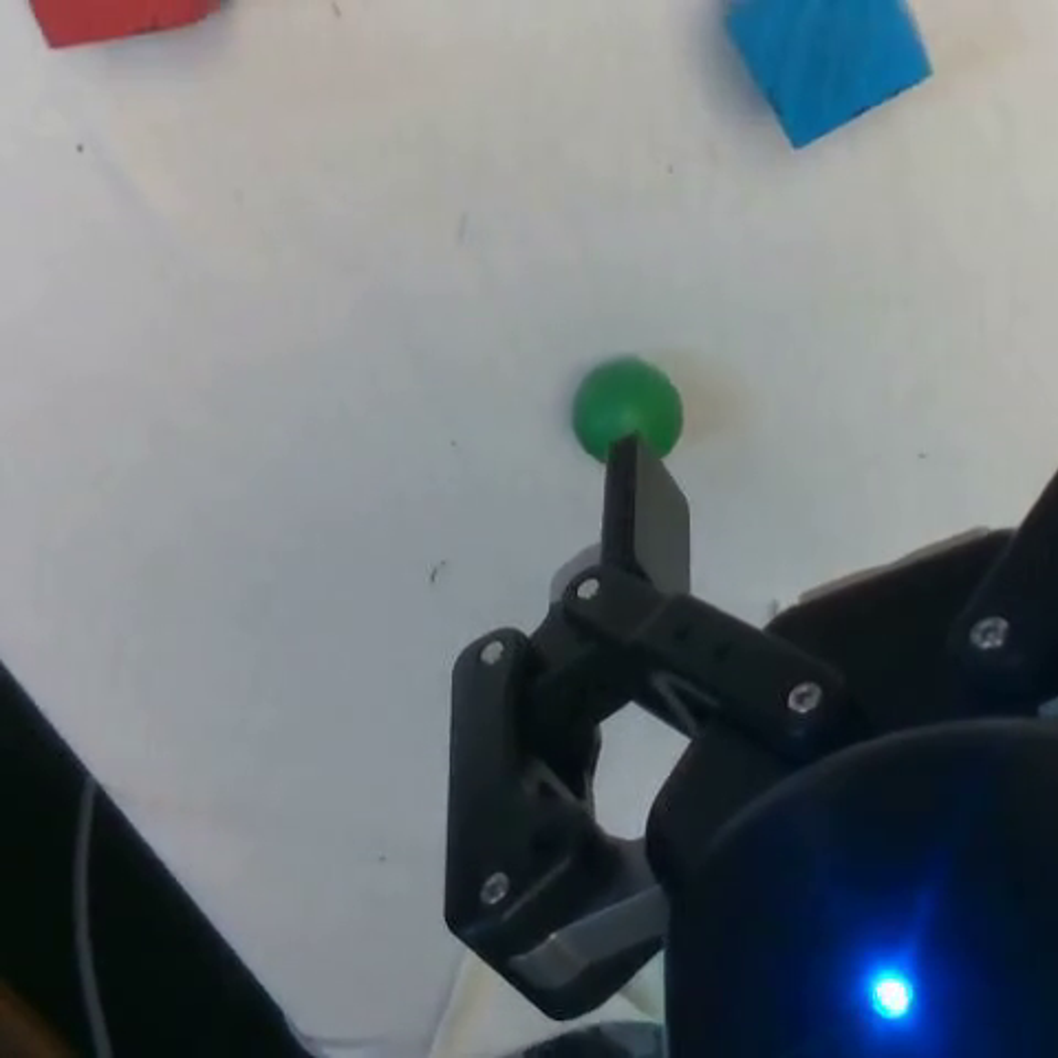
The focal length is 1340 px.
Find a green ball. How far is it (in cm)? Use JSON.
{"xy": [629, 408], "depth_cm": 51.7}
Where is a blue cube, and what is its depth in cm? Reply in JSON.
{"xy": [829, 58], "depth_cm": 41.5}
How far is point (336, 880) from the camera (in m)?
0.757
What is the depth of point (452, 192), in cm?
49.9
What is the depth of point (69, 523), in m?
0.600
